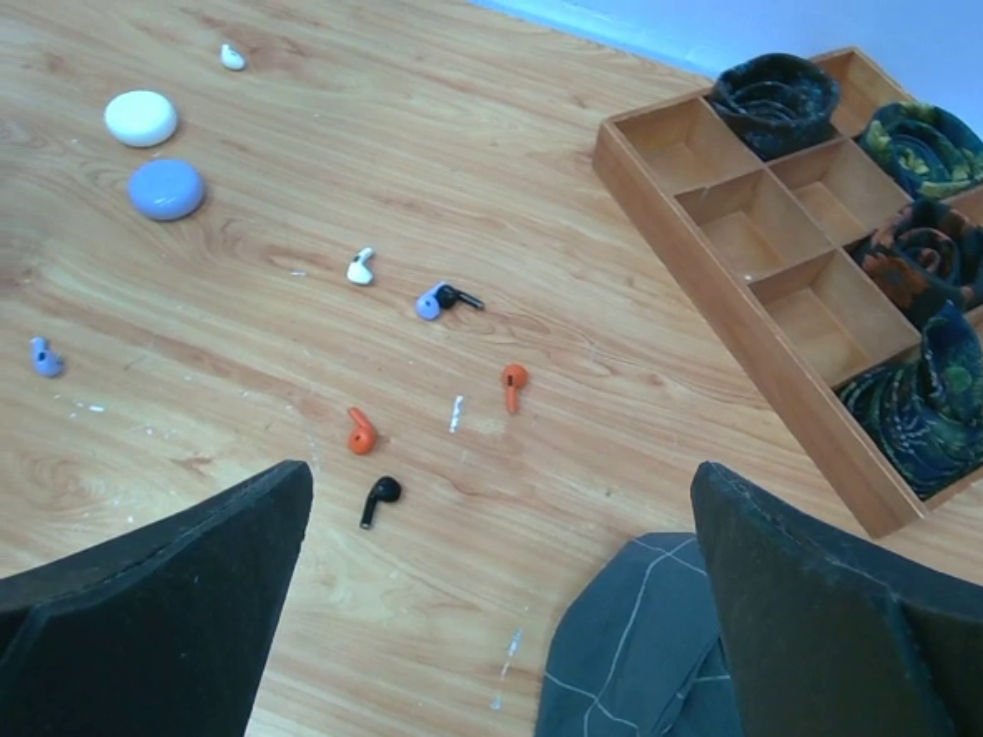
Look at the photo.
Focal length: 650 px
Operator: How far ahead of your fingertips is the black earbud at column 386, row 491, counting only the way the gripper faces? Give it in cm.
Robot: roughly 12.1 cm
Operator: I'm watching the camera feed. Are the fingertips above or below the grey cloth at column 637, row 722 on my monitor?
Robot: above
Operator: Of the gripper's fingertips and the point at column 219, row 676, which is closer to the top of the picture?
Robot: the gripper's fingertips
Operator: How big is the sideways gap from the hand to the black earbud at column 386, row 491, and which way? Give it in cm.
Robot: left by 7.6 cm
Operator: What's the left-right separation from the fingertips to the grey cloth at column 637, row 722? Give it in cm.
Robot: right by 5.7 cm
